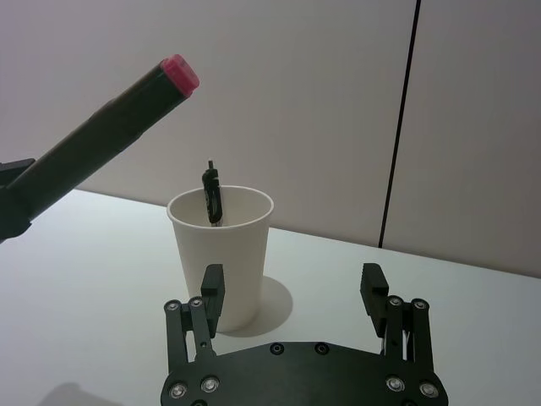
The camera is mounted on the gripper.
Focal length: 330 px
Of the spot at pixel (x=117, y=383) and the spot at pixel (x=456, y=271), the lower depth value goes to the spot at pixel (x=117, y=383).
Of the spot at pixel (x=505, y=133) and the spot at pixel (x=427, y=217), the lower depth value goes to the spot at pixel (x=505, y=133).
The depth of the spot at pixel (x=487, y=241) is 39.2 centimetres.
